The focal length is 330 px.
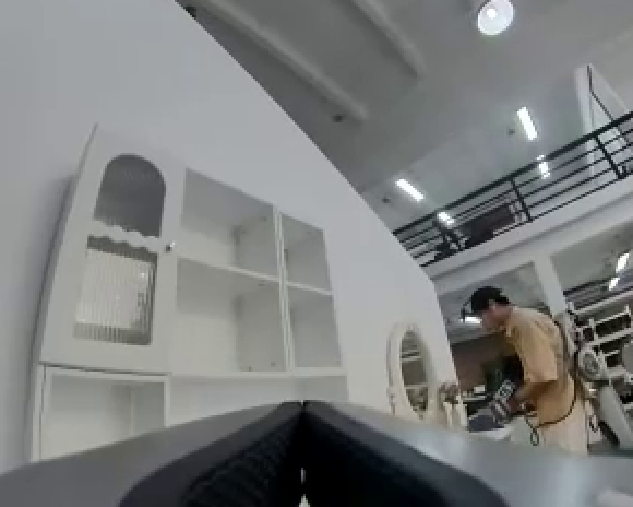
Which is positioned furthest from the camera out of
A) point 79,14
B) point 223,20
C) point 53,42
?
point 223,20

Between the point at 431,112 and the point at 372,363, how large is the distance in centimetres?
561.0

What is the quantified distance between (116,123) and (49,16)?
0.64 meters

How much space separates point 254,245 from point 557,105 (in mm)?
6934

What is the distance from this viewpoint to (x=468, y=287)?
4737mm

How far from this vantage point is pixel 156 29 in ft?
4.83

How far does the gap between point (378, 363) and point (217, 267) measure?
49.34 inches

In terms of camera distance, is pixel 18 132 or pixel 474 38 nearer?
pixel 18 132

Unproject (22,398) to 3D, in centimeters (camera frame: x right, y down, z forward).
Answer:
(-71.9, 36.7, 60.9)

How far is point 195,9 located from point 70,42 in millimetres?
3949

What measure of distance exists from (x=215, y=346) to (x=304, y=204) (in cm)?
103.9

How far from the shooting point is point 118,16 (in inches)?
50.67

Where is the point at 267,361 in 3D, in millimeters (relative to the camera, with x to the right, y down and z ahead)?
(-163, 365, 1073)

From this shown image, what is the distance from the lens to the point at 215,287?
1103 mm

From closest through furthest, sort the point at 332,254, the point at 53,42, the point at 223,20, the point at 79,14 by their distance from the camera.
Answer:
1. the point at 53,42
2. the point at 79,14
3. the point at 332,254
4. the point at 223,20

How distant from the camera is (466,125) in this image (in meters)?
5.93

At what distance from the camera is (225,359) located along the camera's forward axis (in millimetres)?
1118

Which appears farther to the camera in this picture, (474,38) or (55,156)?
(474,38)

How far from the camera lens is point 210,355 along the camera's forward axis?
1.08m

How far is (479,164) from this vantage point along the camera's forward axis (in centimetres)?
615.7

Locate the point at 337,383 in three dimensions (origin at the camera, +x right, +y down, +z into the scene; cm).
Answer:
(8.2, 50.2, 122.7)

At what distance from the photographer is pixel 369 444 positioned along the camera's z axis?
0.08 m

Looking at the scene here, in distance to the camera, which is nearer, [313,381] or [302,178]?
[313,381]
